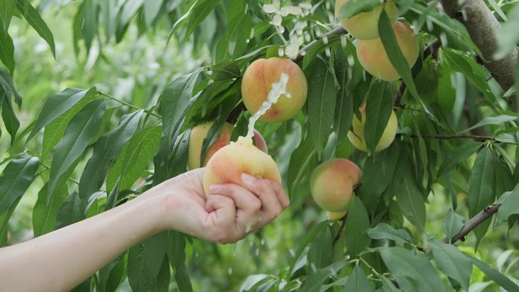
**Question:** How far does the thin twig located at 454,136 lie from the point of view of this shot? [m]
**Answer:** Roughly 1.230 metres.

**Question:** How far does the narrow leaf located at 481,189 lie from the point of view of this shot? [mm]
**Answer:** I'd estimate 1187 millimetres.

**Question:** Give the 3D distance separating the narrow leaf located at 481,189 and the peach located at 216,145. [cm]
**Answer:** That's roughly 28.4 centimetres.

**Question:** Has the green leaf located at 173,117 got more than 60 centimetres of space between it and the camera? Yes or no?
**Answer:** yes

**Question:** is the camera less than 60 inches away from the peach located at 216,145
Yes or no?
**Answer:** yes

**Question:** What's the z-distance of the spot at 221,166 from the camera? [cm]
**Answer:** The camera is 99.0 centimetres from the spot at 221,166.

